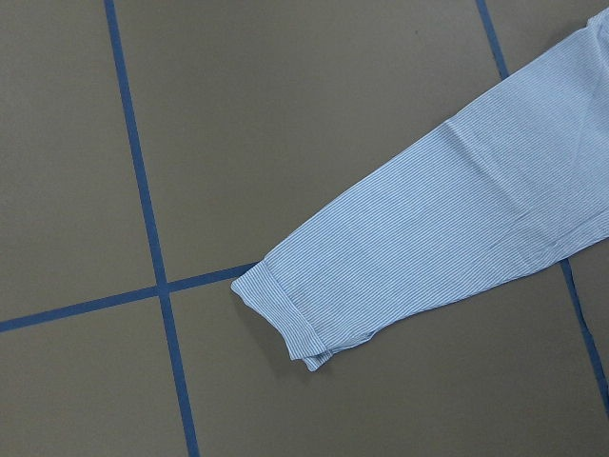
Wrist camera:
Estimate the distance between the camera and the spot at pixel (292, 243). Answer in mm. A rough figure will do. -> approximately 442 mm
The spot at pixel (97, 262) is how far from the camera in mm? A rough figure will do. -> approximately 436 mm
Find the distance between the spot at pixel (570, 90) and the camera. Answer in mm. A rough figure will do. -> approximately 477 mm
Is the separation between the spot at pixel (405, 72) and the camera under 700 mm? -> yes
I want to know how far the spot at pixel (520, 280) is from the camera. Answer in mm. A rough figure will do. -> approximately 446 mm
The spot at pixel (520, 280) to the spot at pixel (310, 246), how far in mm? A rough figure will do. -> approximately 215 mm
What's the z-distance of the spot at pixel (503, 20) from the camera in mm? A rough figure will do. -> approximately 489 mm
